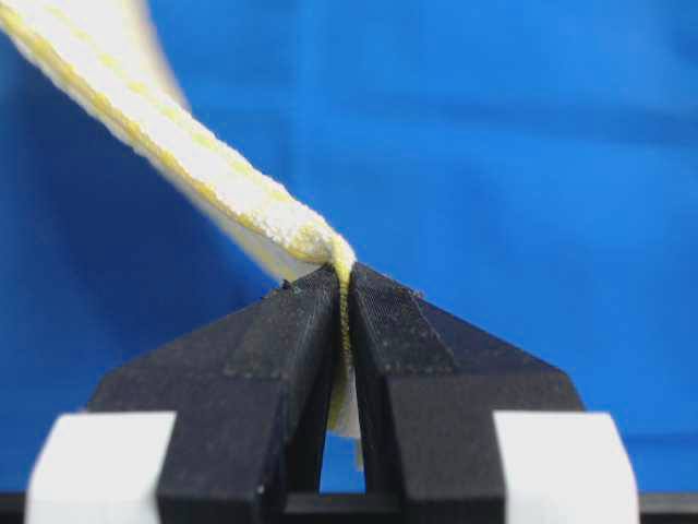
Query: Taking the spot at pixel (288,417) as the reference, how far behind it is the spot at pixel (510,247) in depth?
Result: 23.6 cm.
Query: Taking the spot at pixel (457,425) as the reference, how far behind it is the spot at pixel (539,86) in depth?
Result: 27.8 cm.
Query: Taking the spot at pixel (362,296) as the reference, how far behind it is the spot at pixel (333,205) in depth?
Result: 18.6 cm.
Query: The spot at pixel (238,253) is how far from the camera?
Result: 30.0 cm.
Query: Find the distance between the spot at pixel (238,253) and the spot at pixel (457,425).
Result: 22.1 cm.
Query: How far is the spot at pixel (288,417) located from the spot at pixel (510,247)?
Result: 25.3 cm.
Query: Please estimate how far the spot at pixel (333,205) lies from the spot at pixel (362,296).
Result: 18.9 cm.
